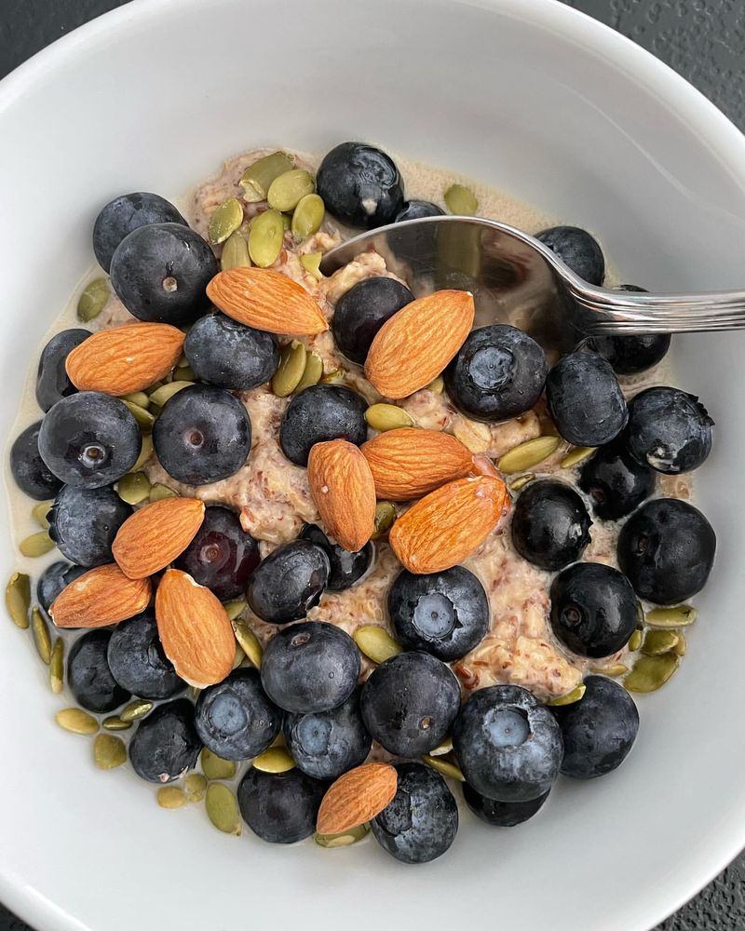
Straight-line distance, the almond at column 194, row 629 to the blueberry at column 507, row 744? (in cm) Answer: 5.9 centimetres.
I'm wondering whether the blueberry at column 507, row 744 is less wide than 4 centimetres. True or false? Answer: True.
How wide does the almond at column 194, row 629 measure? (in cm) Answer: 1.3 centimetres.
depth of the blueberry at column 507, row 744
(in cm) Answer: 22.8 centimetres.
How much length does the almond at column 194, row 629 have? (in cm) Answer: 2.2 centimetres.
